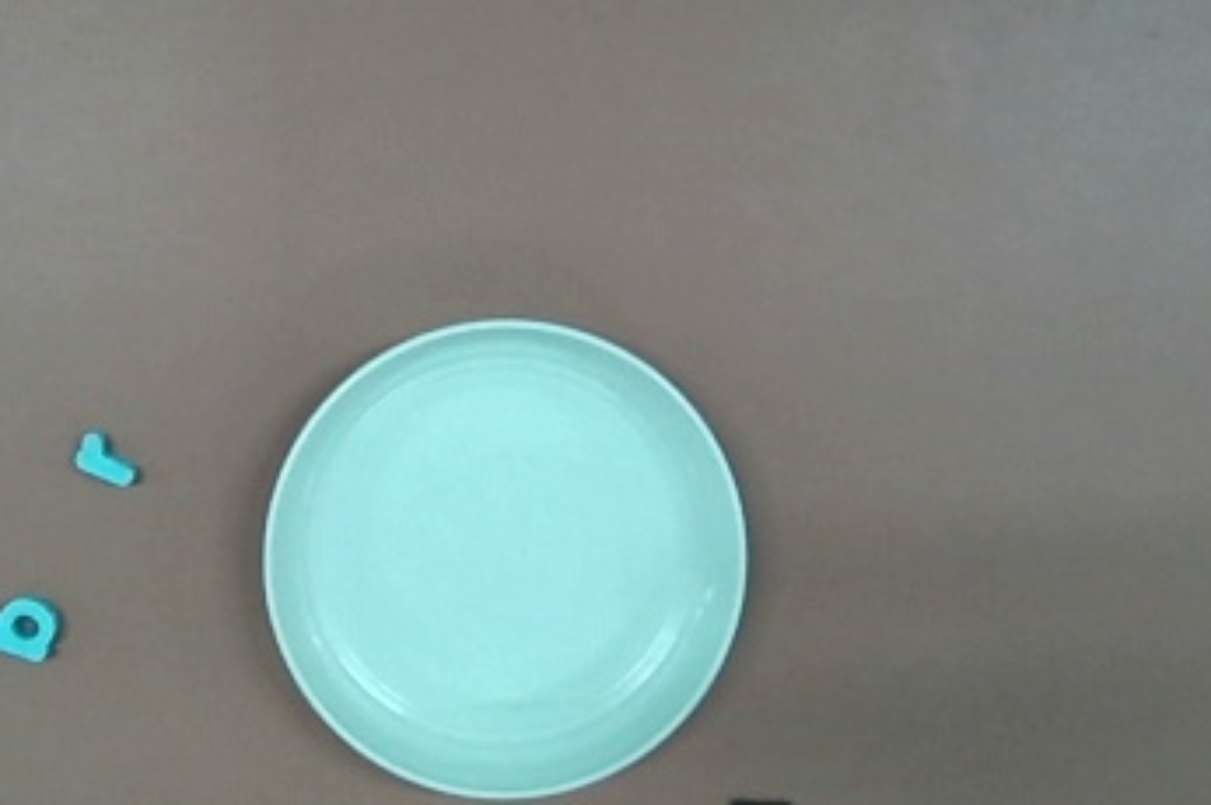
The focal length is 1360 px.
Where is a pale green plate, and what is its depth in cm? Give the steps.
Position in the image: (502, 533)
Endpoints: (267, 560), (743, 560)
Size in pixels = 743 - 267 = 476 px
Physical size: about 19.6 cm
Depth = focal length * physical size / size in pixels = 1360 * 19.6 / 476 = 56.0 cm
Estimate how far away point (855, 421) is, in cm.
58.1
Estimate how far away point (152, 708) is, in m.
0.582
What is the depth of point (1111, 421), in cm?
58.2
